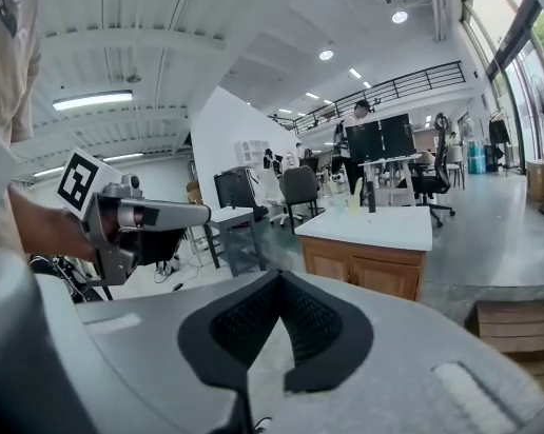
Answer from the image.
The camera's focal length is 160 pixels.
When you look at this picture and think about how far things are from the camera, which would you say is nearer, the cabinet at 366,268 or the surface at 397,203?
the cabinet at 366,268
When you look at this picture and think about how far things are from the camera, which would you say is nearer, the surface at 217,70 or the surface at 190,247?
the surface at 217,70
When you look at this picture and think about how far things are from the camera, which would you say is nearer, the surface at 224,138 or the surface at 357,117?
the surface at 357,117
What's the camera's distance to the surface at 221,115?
2.97 metres
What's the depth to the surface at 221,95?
2.96 metres
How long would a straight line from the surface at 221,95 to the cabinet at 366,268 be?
4.14 metres
